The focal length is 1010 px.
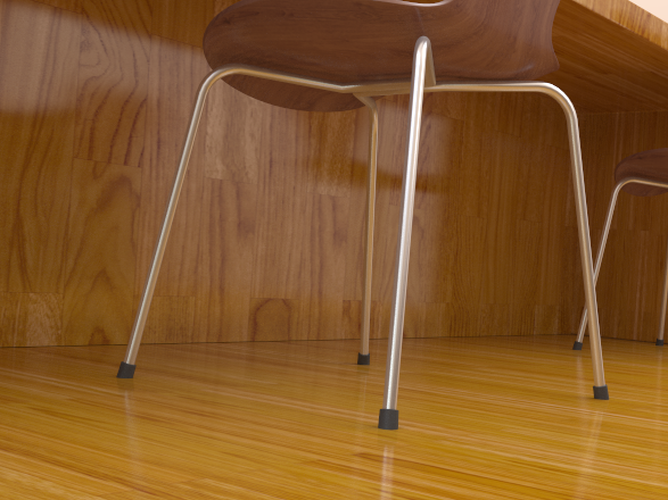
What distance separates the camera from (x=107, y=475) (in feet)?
2.02

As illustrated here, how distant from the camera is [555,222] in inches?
95.4

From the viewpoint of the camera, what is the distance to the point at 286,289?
1.72 meters

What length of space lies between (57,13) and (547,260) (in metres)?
1.40

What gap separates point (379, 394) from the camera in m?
1.08

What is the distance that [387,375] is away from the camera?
2.83ft

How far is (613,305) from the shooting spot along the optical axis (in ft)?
7.99

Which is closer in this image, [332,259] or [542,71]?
[542,71]

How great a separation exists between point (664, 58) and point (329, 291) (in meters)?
0.75

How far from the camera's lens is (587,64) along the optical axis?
1.94m

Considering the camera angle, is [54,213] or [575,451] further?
[54,213]

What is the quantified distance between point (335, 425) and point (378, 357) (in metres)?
0.67

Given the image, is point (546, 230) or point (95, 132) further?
point (546, 230)

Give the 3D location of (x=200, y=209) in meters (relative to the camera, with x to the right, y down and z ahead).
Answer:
(-0.20, -0.06, 1.57)

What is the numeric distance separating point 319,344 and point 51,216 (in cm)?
52

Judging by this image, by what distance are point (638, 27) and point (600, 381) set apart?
0.78 metres

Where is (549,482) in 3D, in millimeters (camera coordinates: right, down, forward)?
(144, 156, 669)

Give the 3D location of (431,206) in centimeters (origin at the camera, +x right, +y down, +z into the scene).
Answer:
(20, -9, 203)

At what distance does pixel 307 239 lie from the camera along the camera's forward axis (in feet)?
5.76

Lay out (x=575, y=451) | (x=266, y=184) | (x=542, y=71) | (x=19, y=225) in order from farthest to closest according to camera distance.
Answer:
(x=266, y=184) → (x=19, y=225) → (x=542, y=71) → (x=575, y=451)

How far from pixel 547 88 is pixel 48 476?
744mm

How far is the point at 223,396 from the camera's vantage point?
100 cm

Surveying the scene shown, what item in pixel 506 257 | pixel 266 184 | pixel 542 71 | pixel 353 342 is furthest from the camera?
pixel 506 257
